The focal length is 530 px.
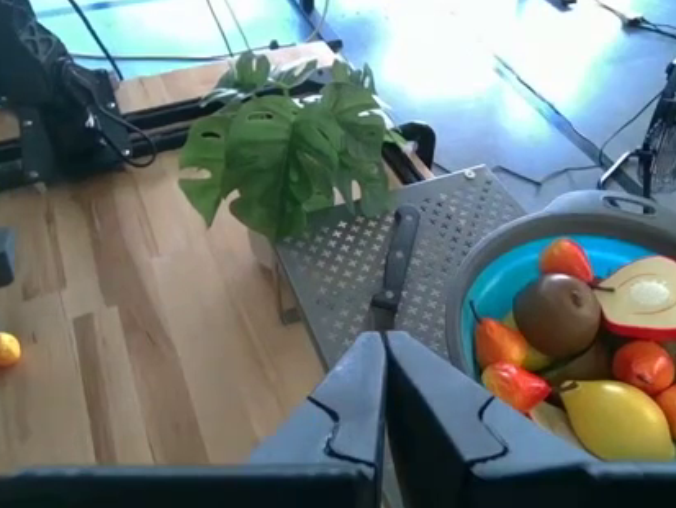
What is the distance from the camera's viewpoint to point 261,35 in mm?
2506

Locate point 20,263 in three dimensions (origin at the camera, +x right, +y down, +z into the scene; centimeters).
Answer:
(-34.4, 1.0, 57.1)

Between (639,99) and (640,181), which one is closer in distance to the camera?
(640,181)

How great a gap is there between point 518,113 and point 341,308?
6.811ft

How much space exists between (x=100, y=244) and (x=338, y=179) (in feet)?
1.069

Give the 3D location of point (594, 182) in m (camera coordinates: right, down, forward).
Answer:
(0.948, -0.262, 1.947)

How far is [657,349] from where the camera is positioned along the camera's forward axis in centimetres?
29.7

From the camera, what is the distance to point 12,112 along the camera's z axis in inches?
28.74

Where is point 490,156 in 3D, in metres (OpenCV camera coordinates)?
(0.585, -0.374, 2.038)

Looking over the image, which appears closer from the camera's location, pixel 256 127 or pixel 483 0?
pixel 256 127

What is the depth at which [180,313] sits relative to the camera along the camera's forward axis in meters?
0.539

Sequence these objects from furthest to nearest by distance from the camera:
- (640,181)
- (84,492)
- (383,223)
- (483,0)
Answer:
1. (483,0)
2. (640,181)
3. (383,223)
4. (84,492)

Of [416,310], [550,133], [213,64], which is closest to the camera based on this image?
[416,310]

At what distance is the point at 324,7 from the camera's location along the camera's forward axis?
271.3cm

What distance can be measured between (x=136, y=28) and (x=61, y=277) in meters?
2.328

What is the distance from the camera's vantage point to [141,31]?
8.163 feet

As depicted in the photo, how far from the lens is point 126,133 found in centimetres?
67.6

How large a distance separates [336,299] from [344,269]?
0.028 meters

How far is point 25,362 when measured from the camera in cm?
49.6

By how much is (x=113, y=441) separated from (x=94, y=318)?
0.134 metres

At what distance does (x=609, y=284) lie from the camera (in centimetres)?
32.2

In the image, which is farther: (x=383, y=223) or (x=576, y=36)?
(x=576, y=36)

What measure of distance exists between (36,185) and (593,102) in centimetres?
227.2
